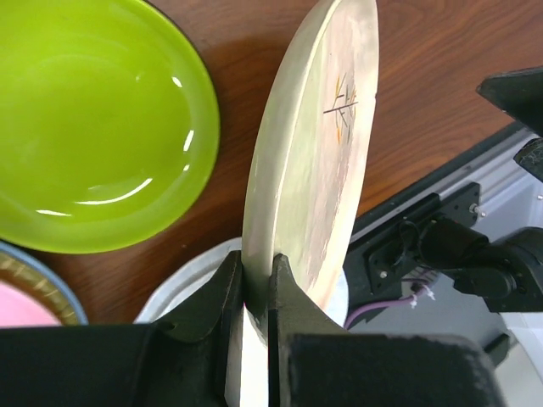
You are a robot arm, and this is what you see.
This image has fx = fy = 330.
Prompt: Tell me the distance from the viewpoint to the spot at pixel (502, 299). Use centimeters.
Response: Roughly 31.8 cm from the viewpoint.

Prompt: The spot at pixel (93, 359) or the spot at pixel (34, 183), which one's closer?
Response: The spot at pixel (93, 359), by the look of it.

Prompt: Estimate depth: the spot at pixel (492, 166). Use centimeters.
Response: About 45.6 cm from the camera.

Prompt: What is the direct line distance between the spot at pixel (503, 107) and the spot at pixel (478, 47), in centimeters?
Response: Close to 17.9 cm.

